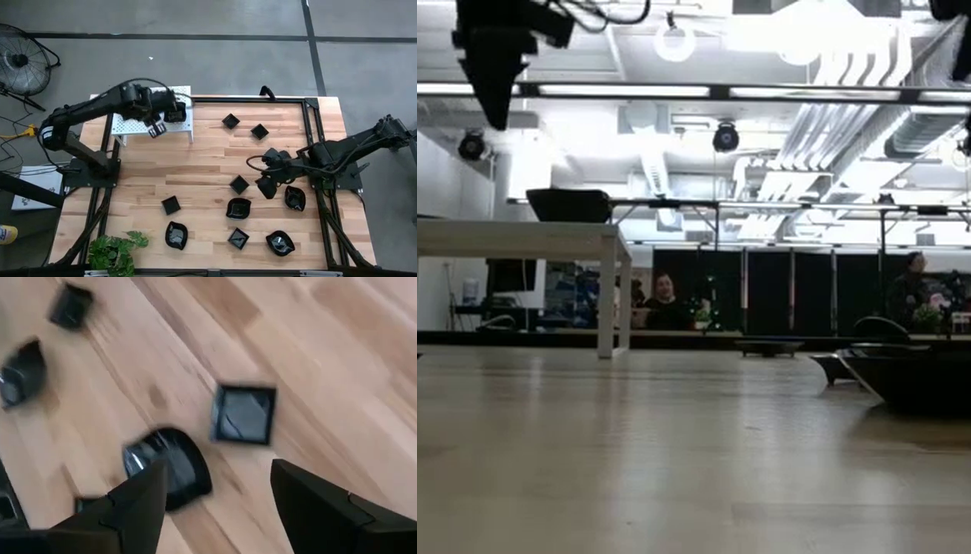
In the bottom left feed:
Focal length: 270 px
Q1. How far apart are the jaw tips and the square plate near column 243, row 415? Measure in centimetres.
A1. About 17.2 centimetres.

